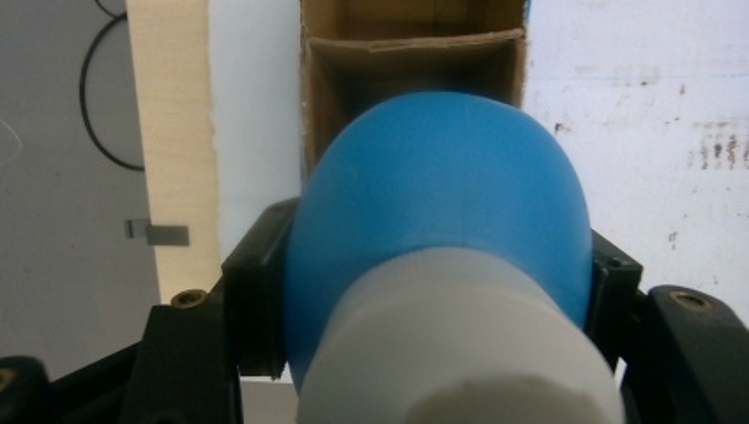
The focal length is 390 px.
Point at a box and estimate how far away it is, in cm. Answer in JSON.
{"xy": [389, 48], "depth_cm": 17.3}
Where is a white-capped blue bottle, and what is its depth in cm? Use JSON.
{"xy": [396, 251], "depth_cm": 6.8}
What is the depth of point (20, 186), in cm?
108.9
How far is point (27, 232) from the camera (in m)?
1.12
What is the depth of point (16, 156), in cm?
107.0
